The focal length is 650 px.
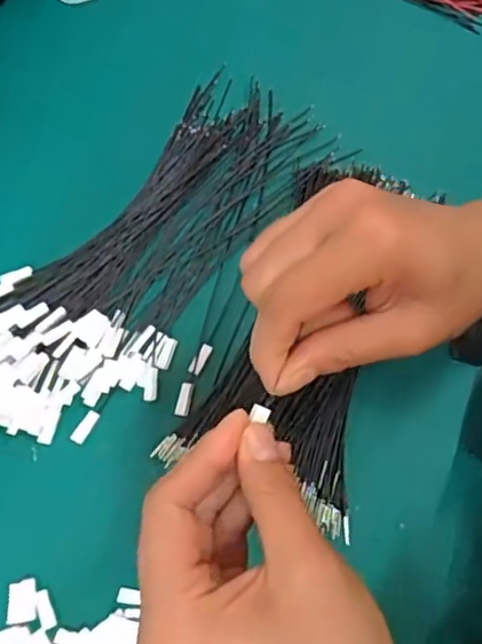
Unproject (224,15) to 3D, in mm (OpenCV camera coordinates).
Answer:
(-12, -264, 544)

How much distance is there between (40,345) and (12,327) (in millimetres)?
22

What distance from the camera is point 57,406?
1.349 feet

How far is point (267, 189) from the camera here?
45.6cm

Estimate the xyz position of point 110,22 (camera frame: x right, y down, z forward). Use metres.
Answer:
(-0.105, -0.251, 0.542)

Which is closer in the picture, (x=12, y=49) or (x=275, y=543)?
(x=275, y=543)

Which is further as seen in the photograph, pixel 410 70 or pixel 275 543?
pixel 410 70

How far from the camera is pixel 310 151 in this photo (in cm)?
46.1

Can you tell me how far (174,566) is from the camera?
22.6 centimetres

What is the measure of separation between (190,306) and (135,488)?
0.12 m

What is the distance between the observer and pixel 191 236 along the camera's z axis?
44.5 centimetres

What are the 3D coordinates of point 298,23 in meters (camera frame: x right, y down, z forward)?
(0.050, -0.257, 0.536)

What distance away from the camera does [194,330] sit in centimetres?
42.8

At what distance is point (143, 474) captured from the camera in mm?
404

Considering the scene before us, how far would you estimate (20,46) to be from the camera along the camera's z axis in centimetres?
51.4

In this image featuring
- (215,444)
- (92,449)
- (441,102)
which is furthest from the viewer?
(441,102)

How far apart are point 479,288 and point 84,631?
281 mm

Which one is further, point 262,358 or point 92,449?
point 92,449

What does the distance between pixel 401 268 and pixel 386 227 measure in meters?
0.02

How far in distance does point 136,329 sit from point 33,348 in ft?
0.20

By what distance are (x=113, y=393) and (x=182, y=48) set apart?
0.32m

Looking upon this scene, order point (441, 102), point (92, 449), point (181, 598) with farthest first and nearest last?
point (441, 102), point (92, 449), point (181, 598)

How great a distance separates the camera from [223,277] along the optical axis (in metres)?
0.44
